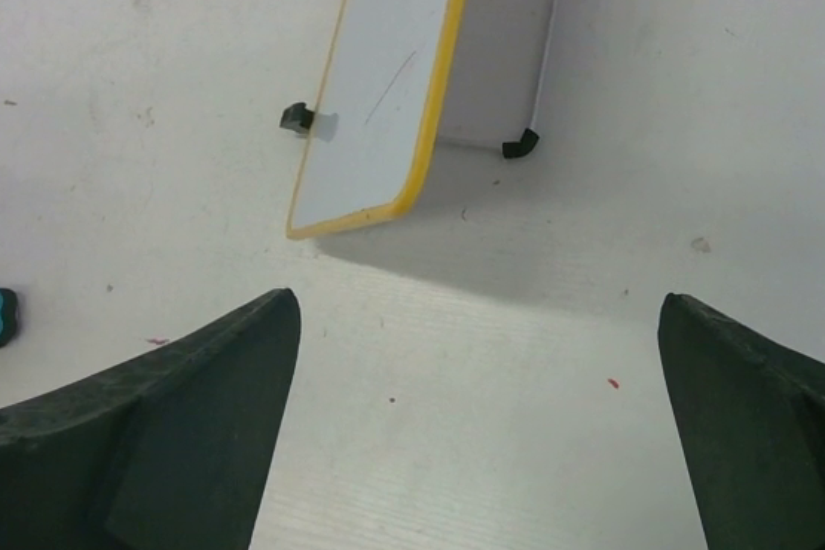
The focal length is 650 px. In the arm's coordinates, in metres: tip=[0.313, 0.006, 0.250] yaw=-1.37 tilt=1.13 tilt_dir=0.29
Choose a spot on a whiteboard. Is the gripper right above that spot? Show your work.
Whiteboard: pixel (382, 83)
Going straight down, the gripper lands at: (558, 353)
Error right in the picture ≈ -0.070 m
Error up in the picture ≈ 0.118 m
Picture right, in the arm's axes = (cos(yaw), sin(yaw)) = (cos(-1.37), sin(-1.37)) = (0.199, -0.980)
Picture up, in the arm's axes = (-sin(yaw), cos(yaw)) = (0.980, 0.199)
Move = error right * picture right + error up * picture up = -0.070 * (0.199, -0.980) + 0.118 * (0.980, 0.199) = (0.102, 0.092) m
Goal = tip + move = (0.313, 0.006) + (0.102, 0.092) = (0.415, 0.098) m
Distance to move = sqrt(0.102^2 + 0.092^2) = 0.137 m
Lined up (within 0.02 m)? 0.137 >= 0.02, so no
